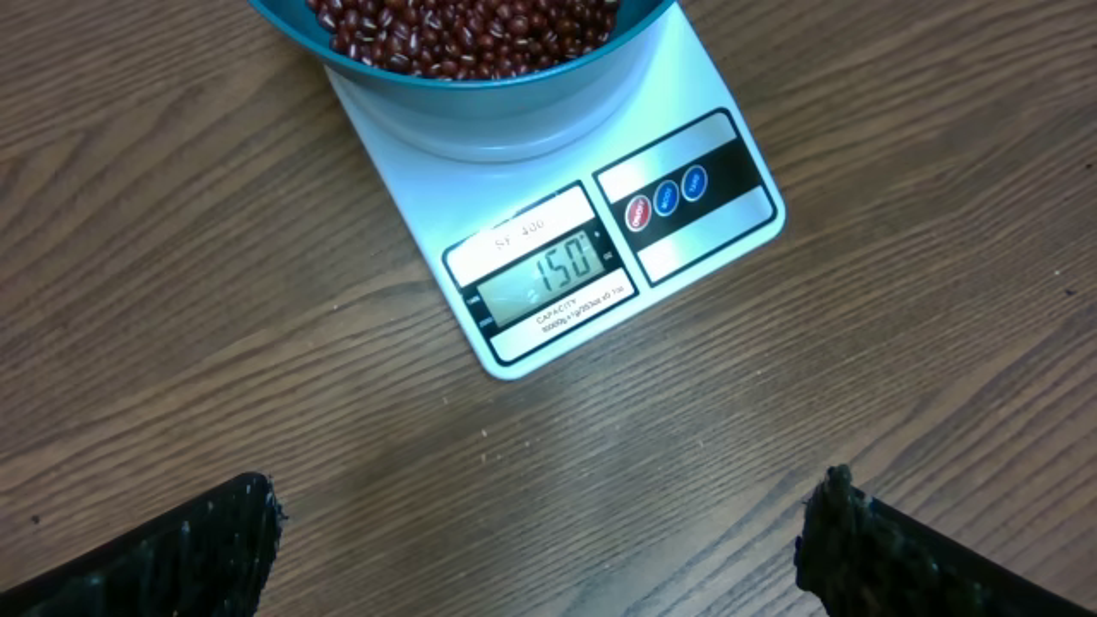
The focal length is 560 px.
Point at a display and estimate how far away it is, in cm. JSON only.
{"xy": [561, 266], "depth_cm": 23.8}
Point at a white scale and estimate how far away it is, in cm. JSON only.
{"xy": [569, 221], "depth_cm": 23.7}
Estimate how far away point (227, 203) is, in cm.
25.0
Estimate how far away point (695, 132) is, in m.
0.242
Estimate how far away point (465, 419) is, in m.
0.248
